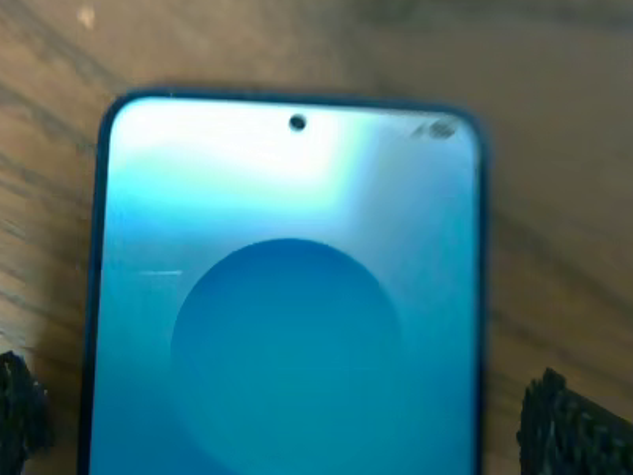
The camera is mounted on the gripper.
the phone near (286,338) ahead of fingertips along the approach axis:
0.3 in
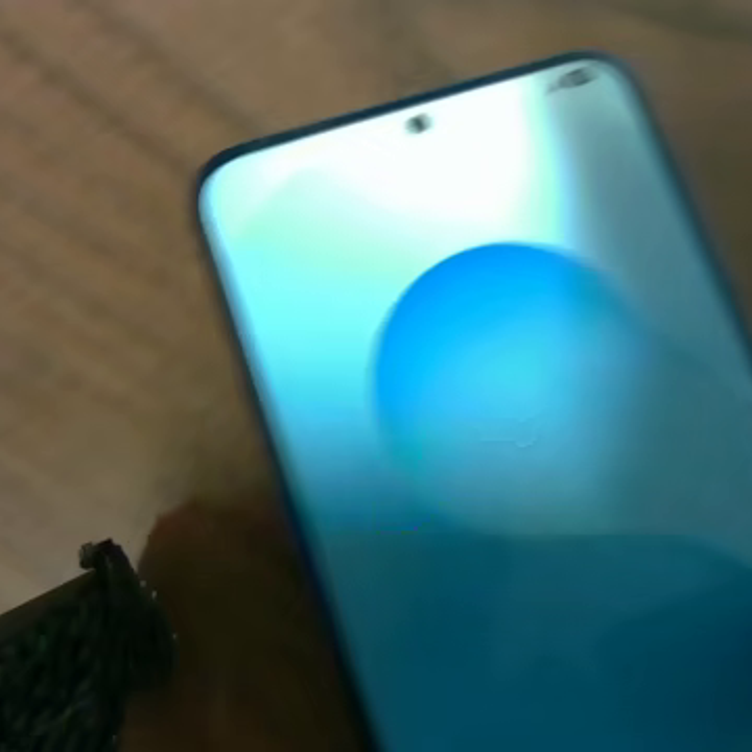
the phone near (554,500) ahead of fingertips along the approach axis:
0.4 in
